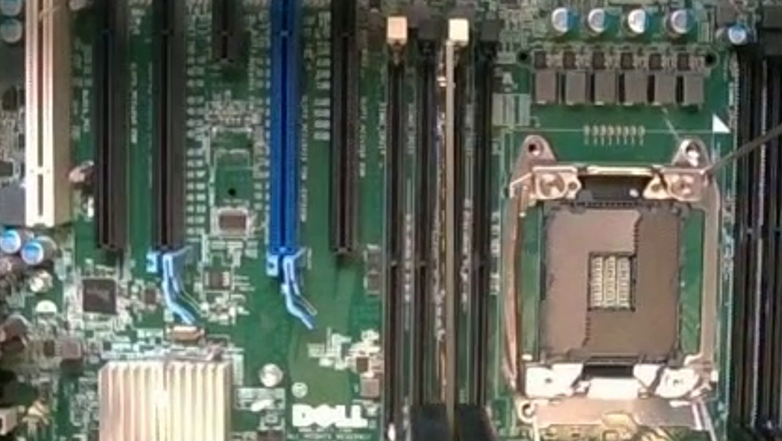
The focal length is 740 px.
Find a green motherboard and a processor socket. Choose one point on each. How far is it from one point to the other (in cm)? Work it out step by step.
Green motherboard: pixel (353, 361), depth: about 26.4 cm
Processor socket: pixel (610, 274), depth: about 26.2 cm
Gap across the image: about 9.7 cm
Depth gap = 26.4 - 26.2 = 0.2 cm
Straight-line distance = sqrt(gap across the image^2 + depth gap^2) = sqrt(9.7^2 + 0.2^2) = 9.7 cm
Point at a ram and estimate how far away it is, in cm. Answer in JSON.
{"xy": [443, 228], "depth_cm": 25.9}
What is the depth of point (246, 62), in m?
0.26
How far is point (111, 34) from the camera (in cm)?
25.1
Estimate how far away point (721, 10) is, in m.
0.26
